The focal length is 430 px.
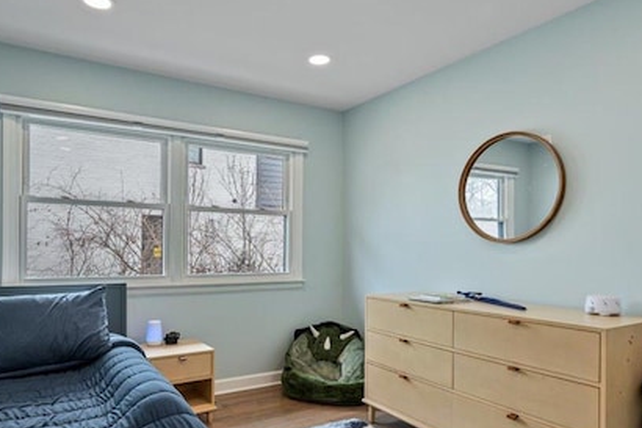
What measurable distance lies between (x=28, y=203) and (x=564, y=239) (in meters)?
3.39

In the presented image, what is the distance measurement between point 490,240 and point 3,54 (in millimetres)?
3403

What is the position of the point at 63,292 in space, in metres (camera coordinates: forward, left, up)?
(2.78, 1.75, -0.53)

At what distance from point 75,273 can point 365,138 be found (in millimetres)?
2652

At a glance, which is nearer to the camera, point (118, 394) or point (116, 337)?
point (118, 394)

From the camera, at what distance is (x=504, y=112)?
9.56 ft

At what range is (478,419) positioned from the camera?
231 centimetres

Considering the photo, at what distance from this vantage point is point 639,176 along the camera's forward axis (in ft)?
7.48

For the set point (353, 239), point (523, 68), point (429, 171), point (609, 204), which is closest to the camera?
point (609, 204)

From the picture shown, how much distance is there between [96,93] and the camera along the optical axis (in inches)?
120

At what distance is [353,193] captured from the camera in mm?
4149

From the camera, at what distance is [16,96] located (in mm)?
2760

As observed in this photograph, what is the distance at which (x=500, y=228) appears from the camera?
2867mm

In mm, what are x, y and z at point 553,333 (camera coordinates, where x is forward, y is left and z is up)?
(2019, -1055, -551)

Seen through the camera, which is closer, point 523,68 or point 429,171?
point 523,68

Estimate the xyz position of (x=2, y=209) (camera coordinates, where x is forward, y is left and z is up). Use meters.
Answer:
(2.70, 2.09, 0.03)

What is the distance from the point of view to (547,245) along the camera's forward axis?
8.60 ft

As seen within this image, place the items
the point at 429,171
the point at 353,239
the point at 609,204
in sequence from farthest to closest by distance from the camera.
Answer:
the point at 353,239, the point at 429,171, the point at 609,204

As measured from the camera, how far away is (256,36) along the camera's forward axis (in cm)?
279

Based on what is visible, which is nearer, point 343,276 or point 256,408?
point 256,408

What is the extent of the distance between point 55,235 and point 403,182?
2.66 metres

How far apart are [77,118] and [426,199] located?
2.59 meters

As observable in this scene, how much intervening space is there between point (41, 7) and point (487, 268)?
3.10 m
